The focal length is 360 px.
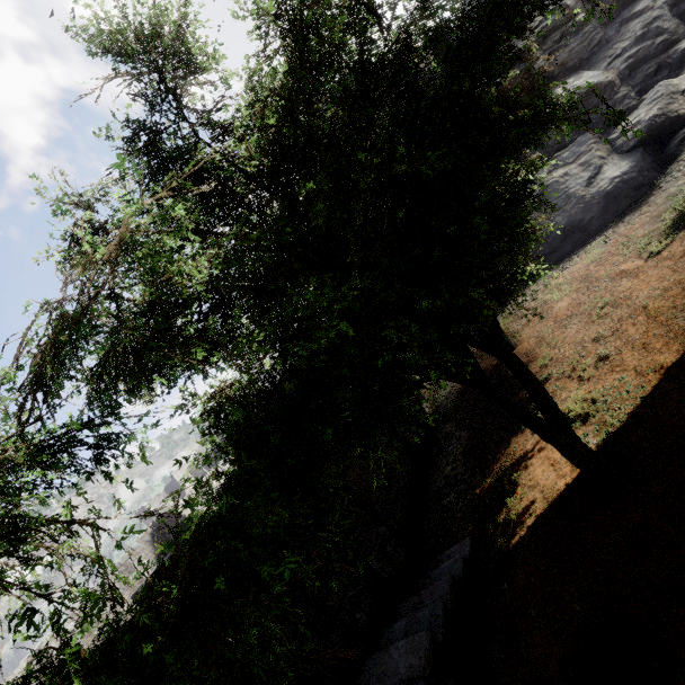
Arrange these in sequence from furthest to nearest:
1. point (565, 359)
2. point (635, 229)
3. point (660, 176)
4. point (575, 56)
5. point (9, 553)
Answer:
point (575, 56) > point (660, 176) > point (635, 229) > point (565, 359) > point (9, 553)

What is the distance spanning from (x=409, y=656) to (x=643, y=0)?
2738cm

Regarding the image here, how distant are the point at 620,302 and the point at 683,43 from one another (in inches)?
549

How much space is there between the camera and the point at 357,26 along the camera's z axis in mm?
3454

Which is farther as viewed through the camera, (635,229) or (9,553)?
(635,229)

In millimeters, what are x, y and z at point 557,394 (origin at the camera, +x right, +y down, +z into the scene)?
(6415, 1569, 10762)

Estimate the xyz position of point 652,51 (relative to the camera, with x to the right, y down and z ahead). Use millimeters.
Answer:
(13891, -13019, 16123)

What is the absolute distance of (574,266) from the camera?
1567 centimetres

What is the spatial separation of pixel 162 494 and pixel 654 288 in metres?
56.3

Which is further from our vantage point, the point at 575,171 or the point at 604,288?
the point at 575,171

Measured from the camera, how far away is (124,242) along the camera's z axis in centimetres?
271

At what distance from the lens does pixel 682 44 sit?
51.3 ft

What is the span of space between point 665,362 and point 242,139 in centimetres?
1016

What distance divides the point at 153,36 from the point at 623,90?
2033 centimetres

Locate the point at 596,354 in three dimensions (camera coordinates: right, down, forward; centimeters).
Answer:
(742, 35, 1052)

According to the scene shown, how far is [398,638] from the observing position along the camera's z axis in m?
8.06

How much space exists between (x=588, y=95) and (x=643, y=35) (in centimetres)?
321

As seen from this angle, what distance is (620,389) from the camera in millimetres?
8918

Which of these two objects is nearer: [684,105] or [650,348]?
[650,348]

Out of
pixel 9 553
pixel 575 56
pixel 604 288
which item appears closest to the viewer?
pixel 9 553

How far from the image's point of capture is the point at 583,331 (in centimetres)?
1183

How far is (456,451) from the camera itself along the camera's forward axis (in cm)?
1323

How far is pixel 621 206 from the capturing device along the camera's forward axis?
15238 mm
